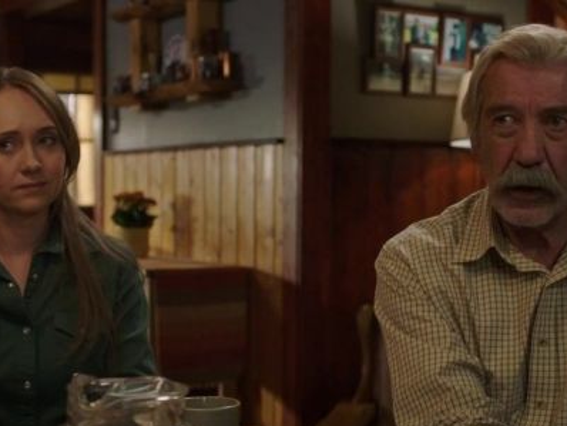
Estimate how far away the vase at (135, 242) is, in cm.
480.9
